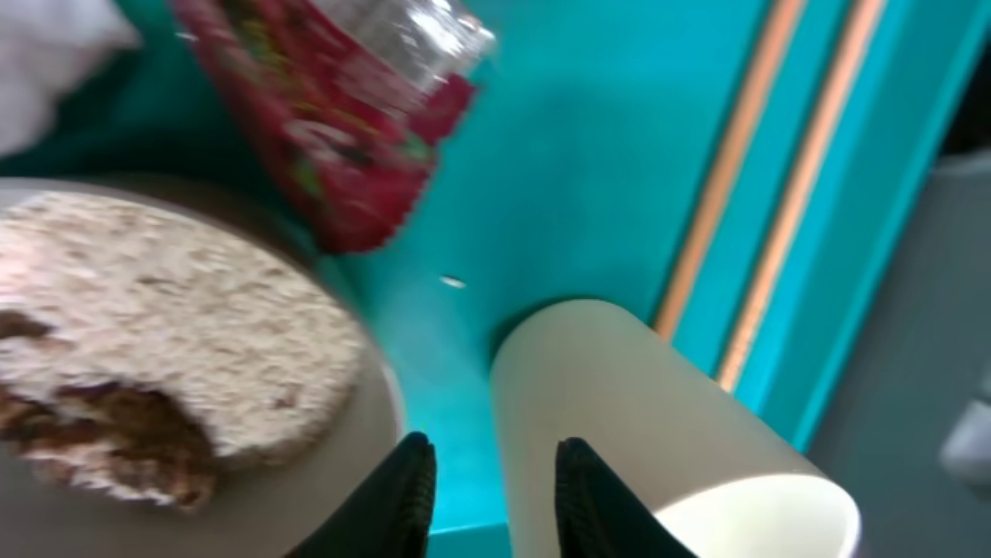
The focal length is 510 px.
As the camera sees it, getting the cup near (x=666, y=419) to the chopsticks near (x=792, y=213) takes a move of 6 centimeters to the right, 5 centimeters up and 5 centimeters forward.
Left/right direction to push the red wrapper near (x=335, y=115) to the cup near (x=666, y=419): right.
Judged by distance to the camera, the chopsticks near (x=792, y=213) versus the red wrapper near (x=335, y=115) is farther.
